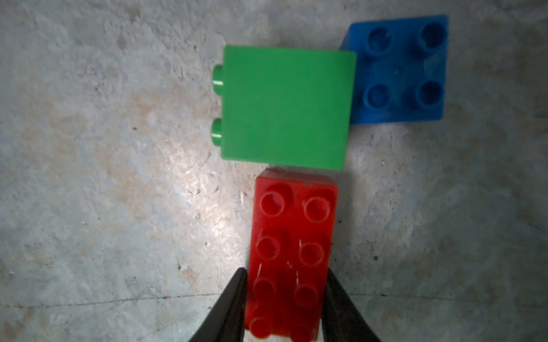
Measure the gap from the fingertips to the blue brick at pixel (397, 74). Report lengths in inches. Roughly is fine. Close to 4in.
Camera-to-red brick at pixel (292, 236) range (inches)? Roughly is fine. Somewhere near 3in.
